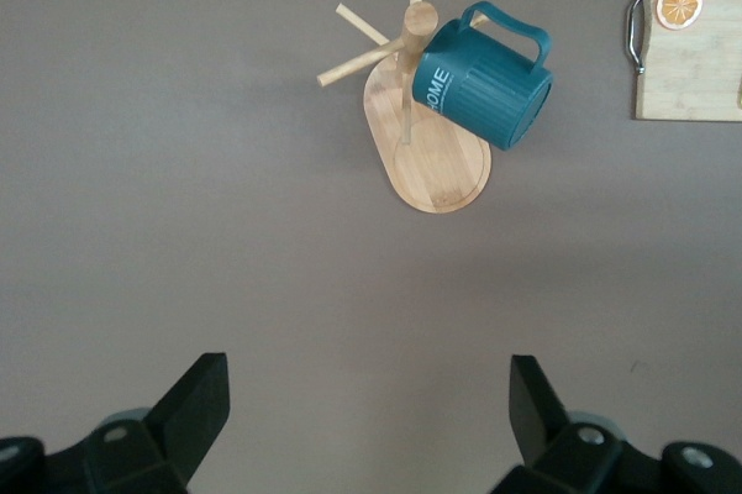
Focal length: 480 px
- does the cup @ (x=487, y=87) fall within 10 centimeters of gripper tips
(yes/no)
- no
